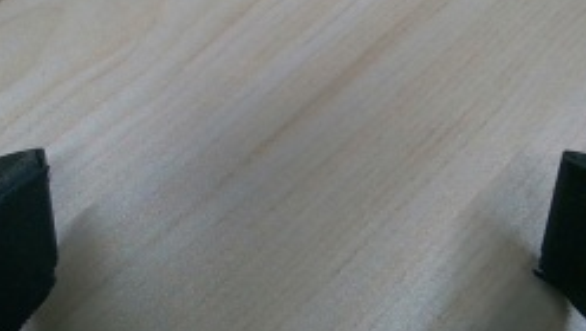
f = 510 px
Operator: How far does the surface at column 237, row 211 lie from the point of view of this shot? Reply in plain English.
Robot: Looking through the camera, the surface at column 237, row 211 is about 10.7 centimeters away.
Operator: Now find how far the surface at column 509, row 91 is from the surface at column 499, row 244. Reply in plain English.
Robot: The 3D distance between the surface at column 499, row 244 and the surface at column 509, row 91 comes to 3.8 centimeters.
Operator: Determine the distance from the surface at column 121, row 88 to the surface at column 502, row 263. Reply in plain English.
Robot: A string stretched from the surface at column 121, row 88 to the surface at column 502, row 263 would measure 9.0 centimeters.
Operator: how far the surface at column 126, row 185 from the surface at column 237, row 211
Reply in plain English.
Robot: As the crow flies, the surface at column 126, row 185 to the surface at column 237, row 211 is 2.4 centimeters.
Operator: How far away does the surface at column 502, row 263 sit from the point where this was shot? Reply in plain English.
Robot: From the lens, the surface at column 502, row 263 is about 10.8 centimeters away.
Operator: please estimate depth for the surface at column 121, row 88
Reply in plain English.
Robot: The surface at column 121, row 88 is at a depth of 11.6 centimeters.
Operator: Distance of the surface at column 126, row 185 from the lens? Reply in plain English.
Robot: The distance between the lens and the surface at column 126, row 185 is 10.8 centimeters.
